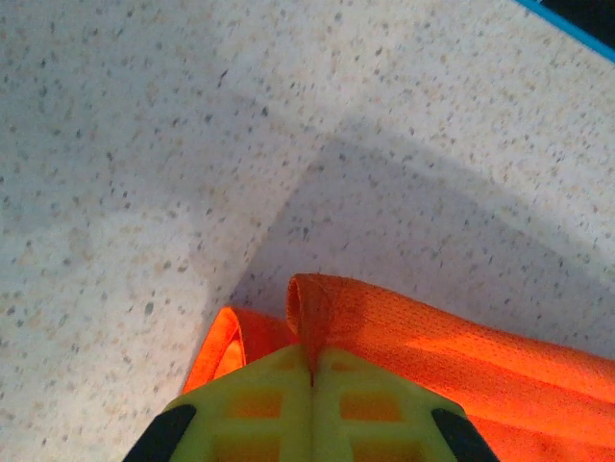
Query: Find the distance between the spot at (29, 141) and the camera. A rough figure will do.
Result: Looks like 16 centimeters.
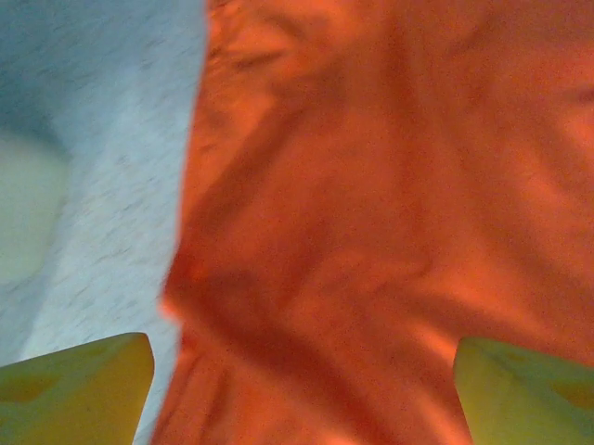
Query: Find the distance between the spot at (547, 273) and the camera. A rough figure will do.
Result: Looks like 23 centimeters.
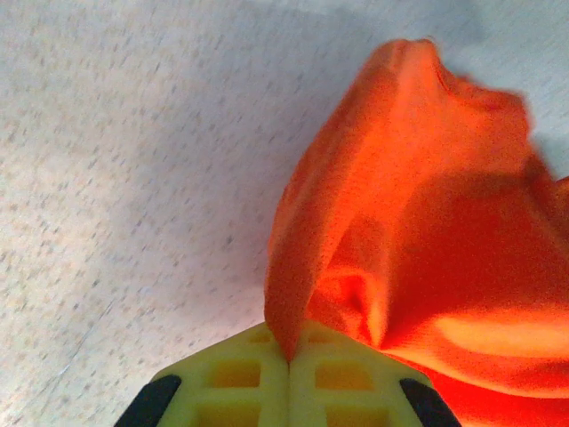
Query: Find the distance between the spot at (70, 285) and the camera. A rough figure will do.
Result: Looks like 23 centimeters.
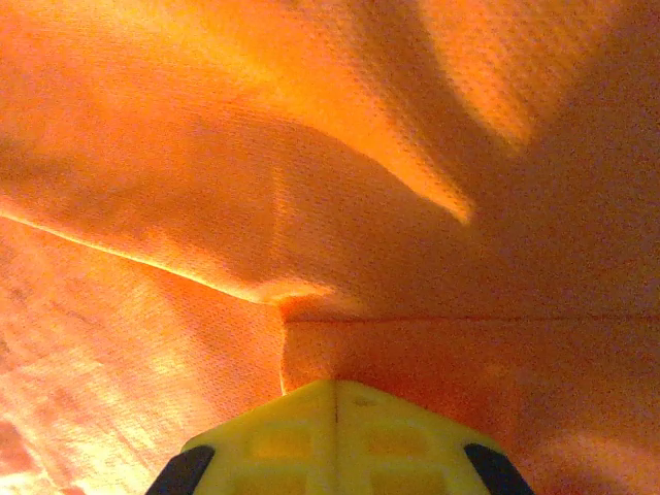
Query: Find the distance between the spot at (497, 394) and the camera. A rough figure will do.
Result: Looks like 9 centimeters.
